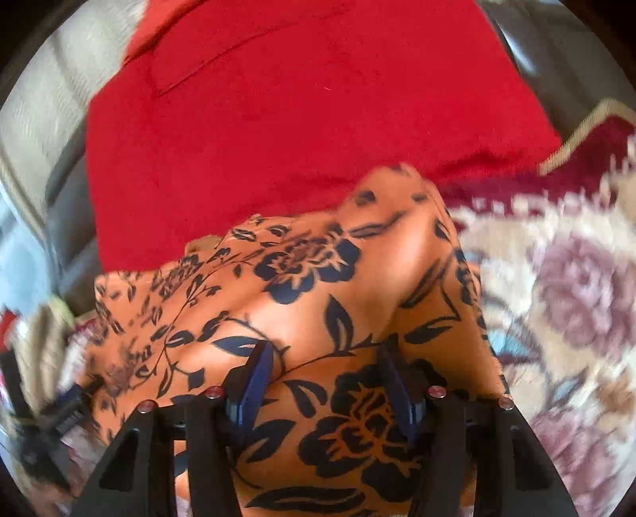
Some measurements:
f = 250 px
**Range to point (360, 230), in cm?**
Point (360, 230) sits about 16.2 centimetres away.

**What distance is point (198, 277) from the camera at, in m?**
The depth is 0.204 metres.

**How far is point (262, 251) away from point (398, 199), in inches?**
Best guess: 4.5 inches.

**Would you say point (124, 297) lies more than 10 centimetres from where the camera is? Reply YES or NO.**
YES

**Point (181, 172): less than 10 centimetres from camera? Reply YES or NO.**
NO

